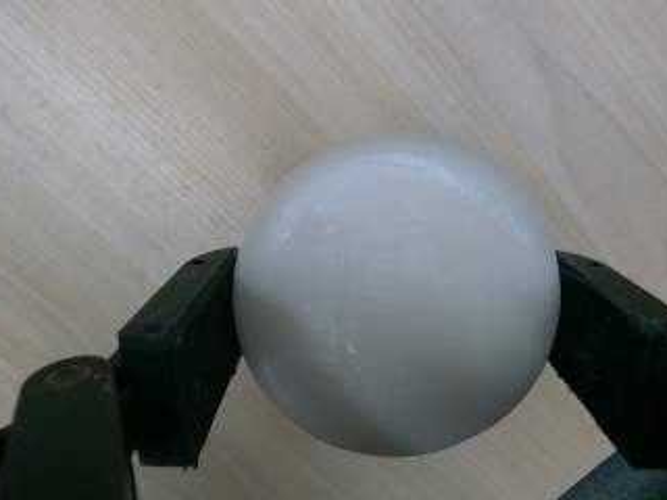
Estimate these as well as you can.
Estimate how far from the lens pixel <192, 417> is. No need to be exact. Approx. 7 centimeters
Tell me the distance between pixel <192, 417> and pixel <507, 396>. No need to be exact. Approx. 5 centimeters
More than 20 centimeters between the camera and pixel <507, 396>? No
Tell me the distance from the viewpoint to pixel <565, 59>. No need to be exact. Approx. 15 centimeters
